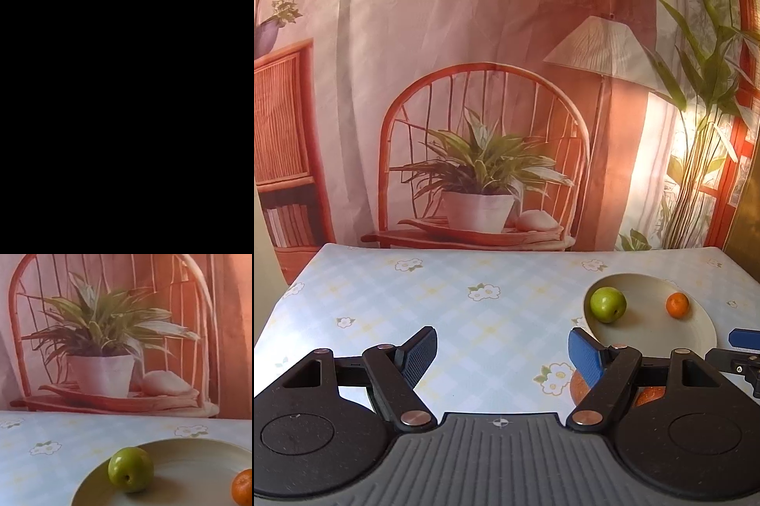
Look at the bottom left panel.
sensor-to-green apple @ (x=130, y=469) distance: 29.4 cm.
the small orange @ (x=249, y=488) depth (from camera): 25.2 cm.
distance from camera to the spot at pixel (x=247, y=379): 53.3 cm.
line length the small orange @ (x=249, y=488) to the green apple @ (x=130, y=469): 11.1 cm.
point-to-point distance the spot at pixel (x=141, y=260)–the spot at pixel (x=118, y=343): 15.5 cm.
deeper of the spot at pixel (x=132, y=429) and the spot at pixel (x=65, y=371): The spot at pixel (x=65, y=371).
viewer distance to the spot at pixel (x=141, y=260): 50.9 cm.
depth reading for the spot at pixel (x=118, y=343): 57.9 cm.
